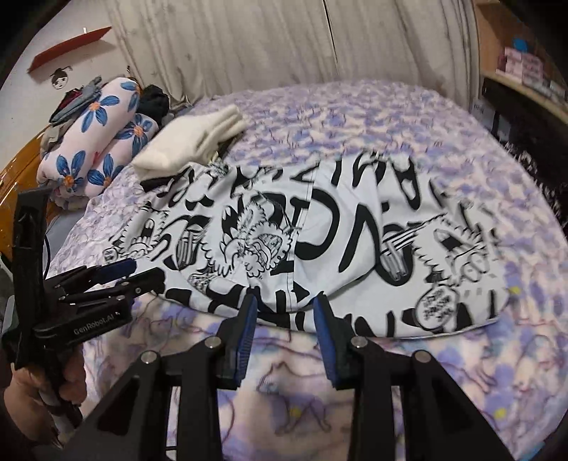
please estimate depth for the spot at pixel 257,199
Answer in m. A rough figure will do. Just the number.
0.26

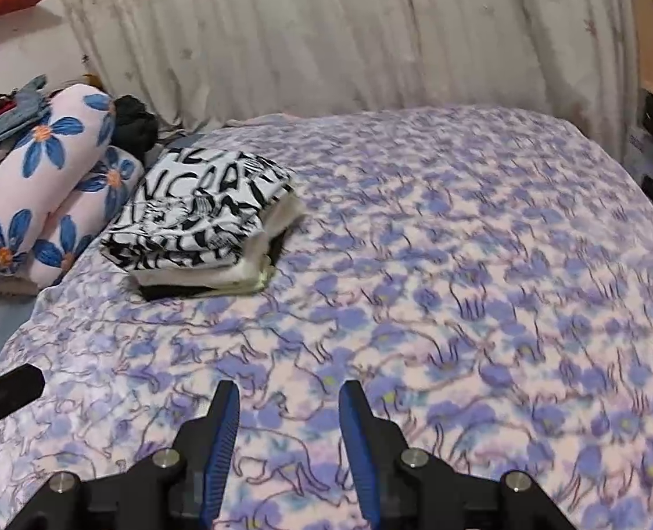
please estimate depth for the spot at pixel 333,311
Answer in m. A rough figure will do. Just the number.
0.50

